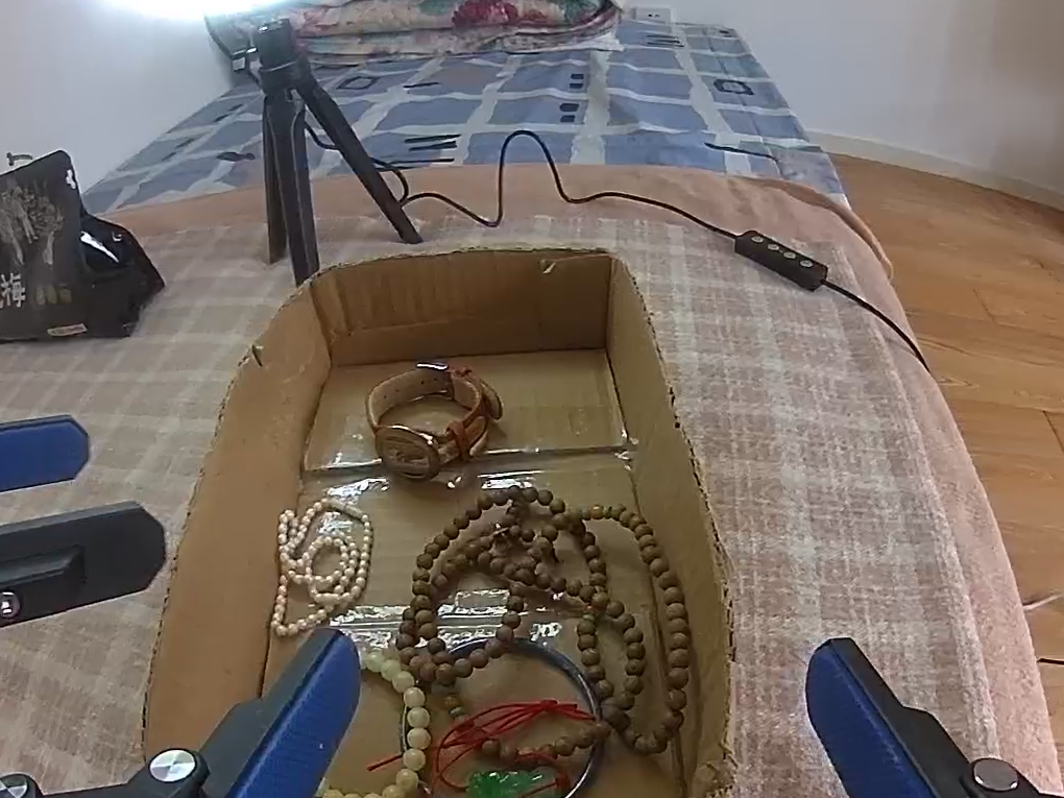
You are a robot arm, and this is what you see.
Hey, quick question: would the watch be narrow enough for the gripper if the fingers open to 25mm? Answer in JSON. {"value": false}
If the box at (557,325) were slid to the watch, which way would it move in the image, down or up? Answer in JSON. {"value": "down"}
